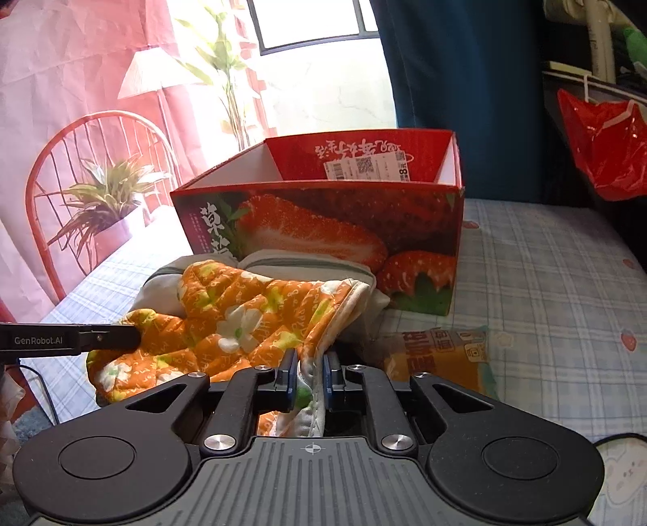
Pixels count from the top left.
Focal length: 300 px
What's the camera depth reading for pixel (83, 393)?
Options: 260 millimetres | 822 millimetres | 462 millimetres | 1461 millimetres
260 millimetres
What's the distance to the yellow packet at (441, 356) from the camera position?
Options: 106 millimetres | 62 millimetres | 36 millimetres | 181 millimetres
181 millimetres
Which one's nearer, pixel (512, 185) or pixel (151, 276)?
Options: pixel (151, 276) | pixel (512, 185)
pixel (151, 276)
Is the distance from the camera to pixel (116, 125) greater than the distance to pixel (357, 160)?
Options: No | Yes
Yes
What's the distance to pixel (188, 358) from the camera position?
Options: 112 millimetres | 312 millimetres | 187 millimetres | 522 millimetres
187 millimetres
